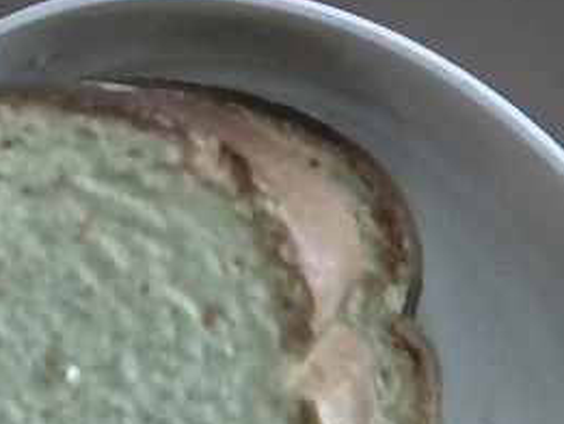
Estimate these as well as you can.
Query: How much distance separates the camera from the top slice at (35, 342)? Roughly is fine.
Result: 16 centimeters
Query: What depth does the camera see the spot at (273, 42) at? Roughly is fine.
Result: 19 centimeters
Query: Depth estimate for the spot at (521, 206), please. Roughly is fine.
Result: 19 centimeters
